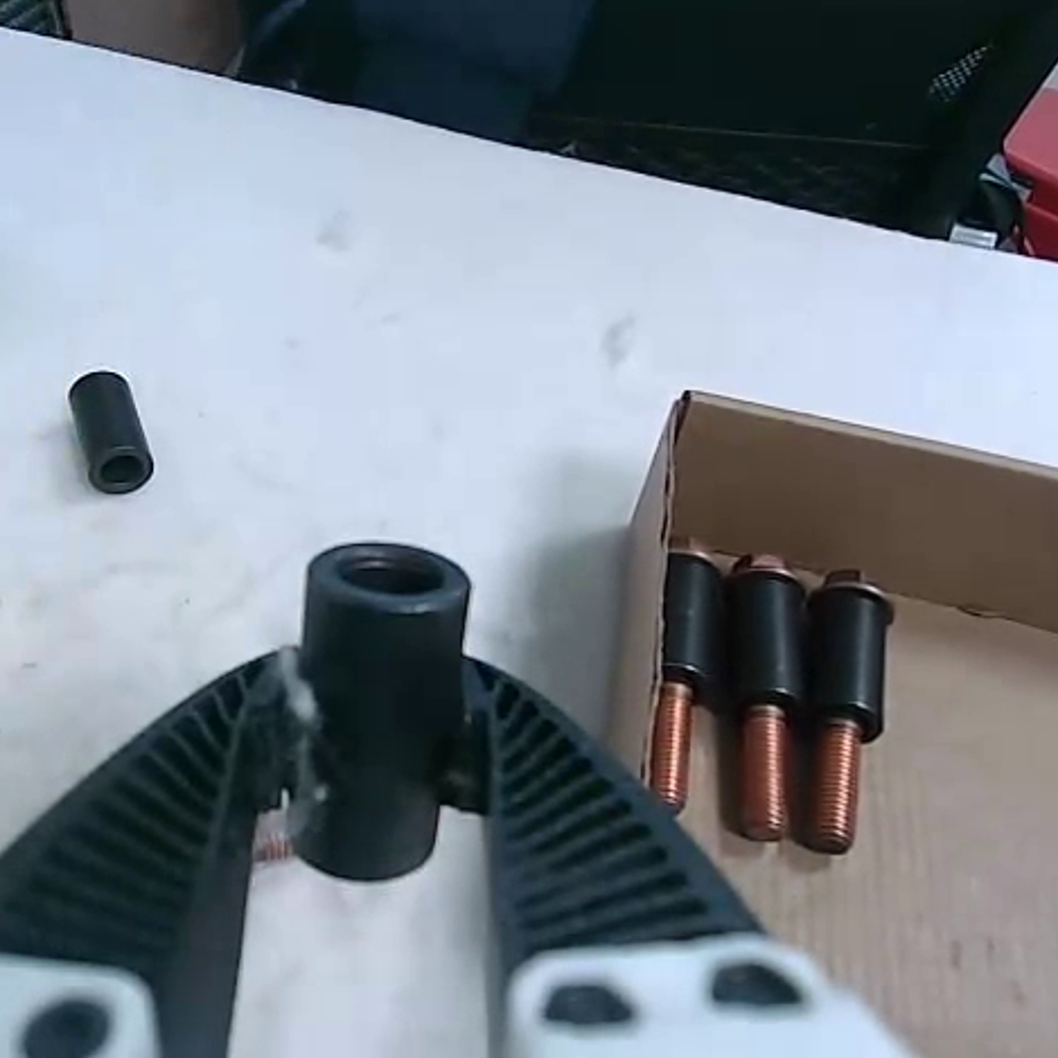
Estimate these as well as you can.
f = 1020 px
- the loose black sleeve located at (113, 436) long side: 3.6 centimetres
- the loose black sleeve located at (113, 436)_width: 1.8 centimetres
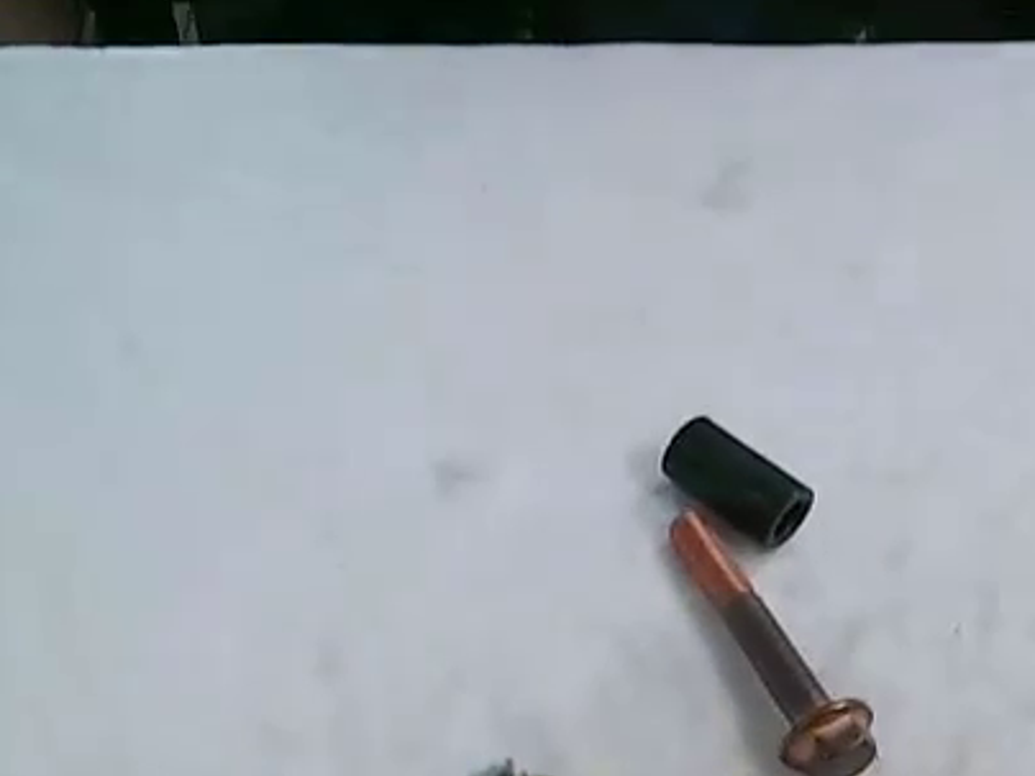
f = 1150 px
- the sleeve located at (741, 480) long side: 3.9 centimetres
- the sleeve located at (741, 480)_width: 1.9 centimetres
